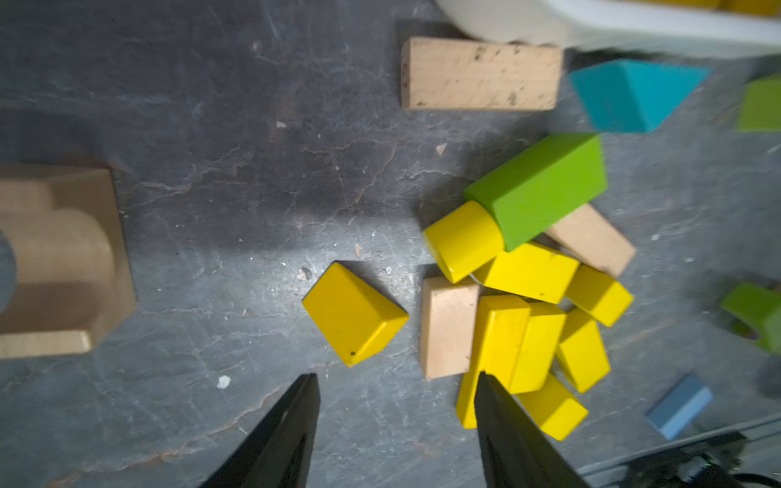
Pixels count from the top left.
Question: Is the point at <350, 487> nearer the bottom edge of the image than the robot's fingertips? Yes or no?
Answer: Yes.

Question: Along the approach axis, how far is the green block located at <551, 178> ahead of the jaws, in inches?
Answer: 2.4 inches in the pointing direction.

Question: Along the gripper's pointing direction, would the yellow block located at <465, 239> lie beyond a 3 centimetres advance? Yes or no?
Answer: Yes

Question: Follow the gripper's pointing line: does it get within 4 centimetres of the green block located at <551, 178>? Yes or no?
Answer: No

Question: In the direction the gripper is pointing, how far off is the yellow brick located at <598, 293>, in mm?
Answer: 77 millimetres or so.

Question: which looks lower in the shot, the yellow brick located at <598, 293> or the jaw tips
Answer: The jaw tips are lower in the shot.

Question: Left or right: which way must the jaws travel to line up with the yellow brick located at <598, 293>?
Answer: Hmm, right.

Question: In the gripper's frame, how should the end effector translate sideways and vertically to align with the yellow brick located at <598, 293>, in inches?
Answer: You'd move 5.1 inches right and 0.8 inches down.

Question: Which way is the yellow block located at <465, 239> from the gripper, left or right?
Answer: I'm going with right.

